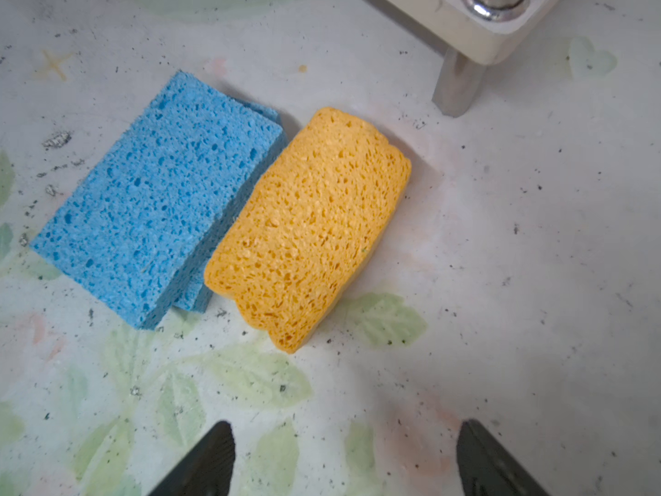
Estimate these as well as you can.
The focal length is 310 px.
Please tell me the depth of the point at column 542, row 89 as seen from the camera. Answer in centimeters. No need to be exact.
Approximately 20 cm.

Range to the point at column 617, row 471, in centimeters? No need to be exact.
Approximately 14 cm.

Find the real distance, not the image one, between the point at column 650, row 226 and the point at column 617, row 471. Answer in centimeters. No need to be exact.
I get 13 cm.

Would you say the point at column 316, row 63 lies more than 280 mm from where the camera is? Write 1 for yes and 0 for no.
0

